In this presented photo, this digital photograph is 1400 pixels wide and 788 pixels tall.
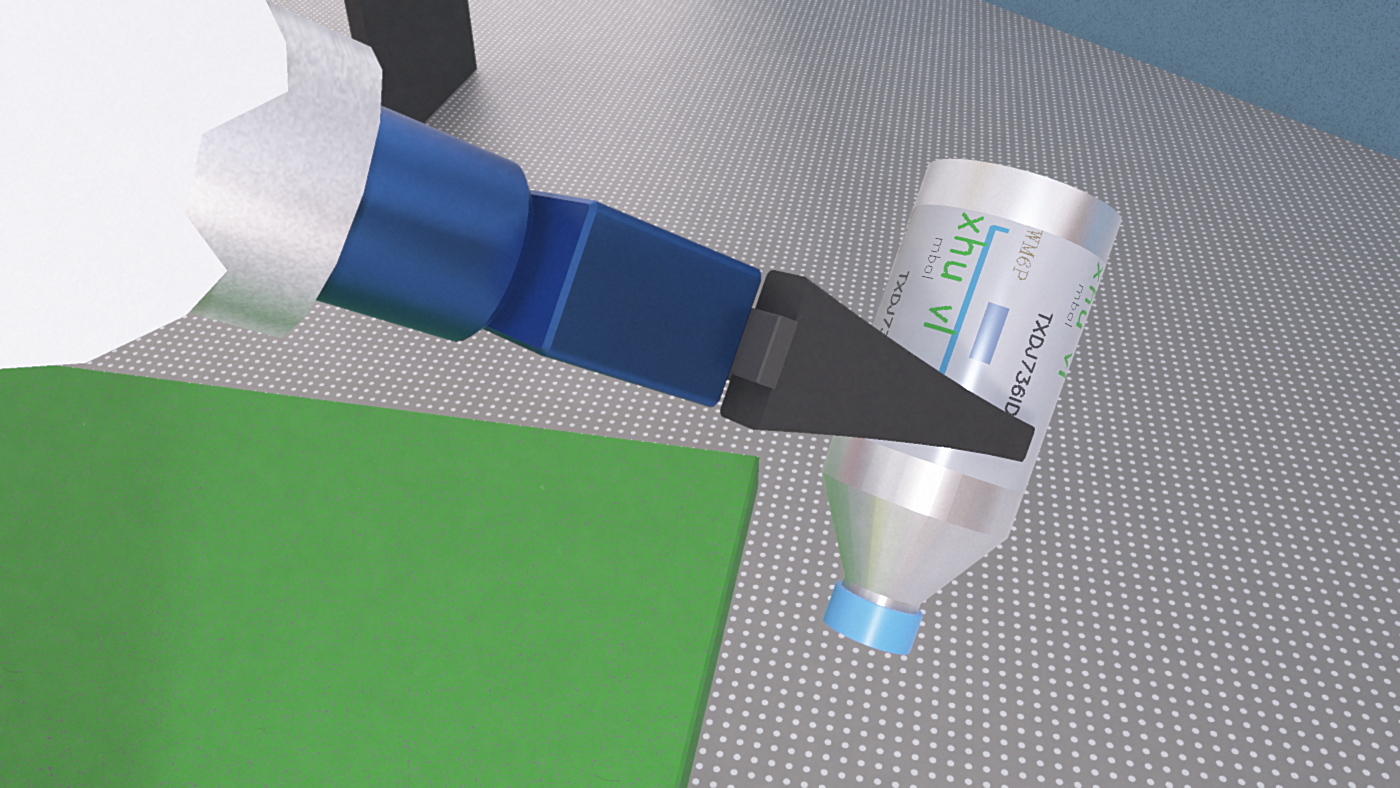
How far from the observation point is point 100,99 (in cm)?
17.3

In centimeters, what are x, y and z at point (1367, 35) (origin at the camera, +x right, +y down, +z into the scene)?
(168.9, -90.7, 273.4)

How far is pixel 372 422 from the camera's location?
2.272 ft

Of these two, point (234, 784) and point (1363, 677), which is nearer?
point (234, 784)

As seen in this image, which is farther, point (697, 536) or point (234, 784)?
point (697, 536)

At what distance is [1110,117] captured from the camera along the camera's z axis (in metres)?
2.986

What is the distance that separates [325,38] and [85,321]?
0.071 metres

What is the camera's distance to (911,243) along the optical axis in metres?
0.340

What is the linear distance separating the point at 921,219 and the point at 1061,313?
52mm

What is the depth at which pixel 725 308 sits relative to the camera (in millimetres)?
245

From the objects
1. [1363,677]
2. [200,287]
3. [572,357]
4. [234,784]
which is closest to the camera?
[200,287]

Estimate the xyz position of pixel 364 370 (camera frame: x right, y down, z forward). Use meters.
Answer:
(-0.641, -0.045, 2.066)

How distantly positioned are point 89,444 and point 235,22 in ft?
1.918

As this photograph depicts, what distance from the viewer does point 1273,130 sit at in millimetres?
2914

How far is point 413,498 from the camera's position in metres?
0.636

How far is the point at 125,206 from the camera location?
18.3 cm

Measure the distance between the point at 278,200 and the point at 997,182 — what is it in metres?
0.209
